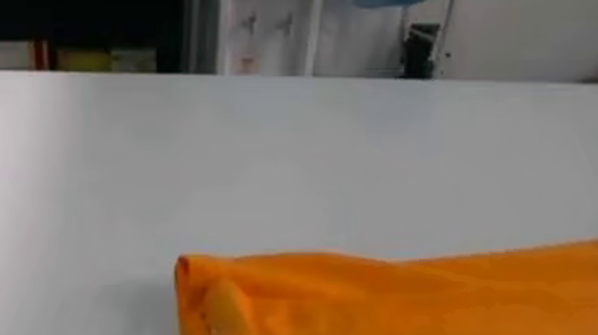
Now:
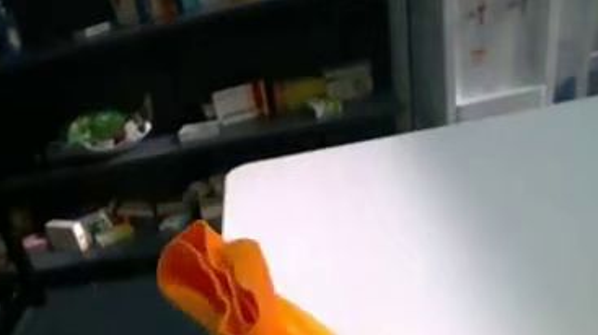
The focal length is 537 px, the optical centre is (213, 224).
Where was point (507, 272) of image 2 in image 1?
[55, 183]
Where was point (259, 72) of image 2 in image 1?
[44, 33]
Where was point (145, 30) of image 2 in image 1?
out of view
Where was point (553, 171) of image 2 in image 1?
[170, 119]
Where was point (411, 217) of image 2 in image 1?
[13, 132]
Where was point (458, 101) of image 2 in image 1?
hidden
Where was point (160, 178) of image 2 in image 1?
out of view
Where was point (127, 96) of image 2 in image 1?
out of view
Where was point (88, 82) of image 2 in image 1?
out of view
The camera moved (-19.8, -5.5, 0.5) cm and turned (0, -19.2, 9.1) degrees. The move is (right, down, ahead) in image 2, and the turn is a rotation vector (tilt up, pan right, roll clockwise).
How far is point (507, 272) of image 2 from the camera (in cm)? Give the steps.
Match in image 1: (55, 183)
Lens distortion: small
With the camera's turn undone = (55, 183) rotated by (0, 19.2, -9.1) degrees = (234, 195)
Parallax in x = 234 - 507 = -273 px
Pixels from centre = 234 - 213 = 21 px
Depth = (focal length * move right - pixels from centre * move ahead) / parallax = (537 * (-19.8) - 21 * 0.5) / (-273) = (-10632.6 - 10.5) / (-273) = -10643.1 / (-273) = 39.0 cm
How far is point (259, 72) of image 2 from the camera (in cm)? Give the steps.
Match in image 1: (44, 33)
Lens distortion: small
With the camera's turn undone = (44, 33) rotated by (0, 19.2, -9.1) degrees = (202, 57)
Parallax in x = 202 - 259 = -57 px
Pixels from centre = 202 - 213 = -11 px
Depth = (focal length * move right - pixels from centre * move ahead) / parallax = (537 * (-19.8) - (-11) * 0.5) / (-57) = (-10632.6 - (-5.5)) / (-57) = -10627.1 / (-57) = 186.4 cm
